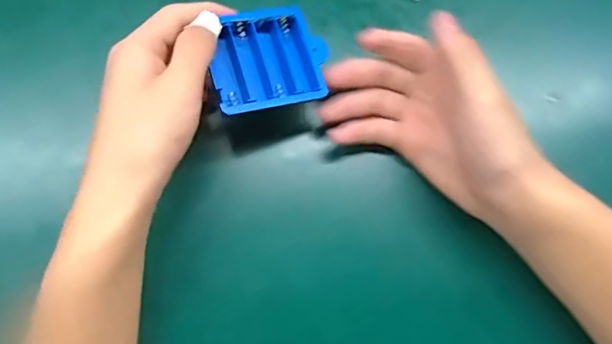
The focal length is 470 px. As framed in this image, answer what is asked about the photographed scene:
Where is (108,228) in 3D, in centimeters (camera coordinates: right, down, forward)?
(-9.7, 2.8, 22.5)

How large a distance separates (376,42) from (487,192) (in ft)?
0.379

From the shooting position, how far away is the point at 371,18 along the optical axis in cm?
35.7

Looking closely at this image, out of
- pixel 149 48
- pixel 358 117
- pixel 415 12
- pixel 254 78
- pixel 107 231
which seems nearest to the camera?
pixel 107 231

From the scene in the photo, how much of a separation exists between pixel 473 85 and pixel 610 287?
141 mm

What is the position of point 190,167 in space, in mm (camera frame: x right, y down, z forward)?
(-82, -3, 324)

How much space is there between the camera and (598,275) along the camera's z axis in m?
0.289

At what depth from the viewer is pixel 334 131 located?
314 mm

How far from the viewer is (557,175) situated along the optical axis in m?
0.285

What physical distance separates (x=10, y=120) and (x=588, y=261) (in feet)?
1.314

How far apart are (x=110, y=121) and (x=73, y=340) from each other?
0.366 ft

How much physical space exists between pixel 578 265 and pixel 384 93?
0.155 meters

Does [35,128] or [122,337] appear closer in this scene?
[122,337]

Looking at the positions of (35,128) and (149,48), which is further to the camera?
(35,128)

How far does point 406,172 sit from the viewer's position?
0.338 meters

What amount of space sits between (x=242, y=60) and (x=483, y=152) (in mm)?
154

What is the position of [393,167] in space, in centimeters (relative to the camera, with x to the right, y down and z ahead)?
(6.1, -0.4, 33.9)

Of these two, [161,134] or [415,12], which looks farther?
[415,12]

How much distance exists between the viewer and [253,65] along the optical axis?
294 mm

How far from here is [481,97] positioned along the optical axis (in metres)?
0.267

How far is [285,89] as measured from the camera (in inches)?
11.59

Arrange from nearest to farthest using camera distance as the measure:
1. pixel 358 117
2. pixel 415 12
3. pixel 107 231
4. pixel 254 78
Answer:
1. pixel 107 231
2. pixel 254 78
3. pixel 358 117
4. pixel 415 12

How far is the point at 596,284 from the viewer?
0.962 ft
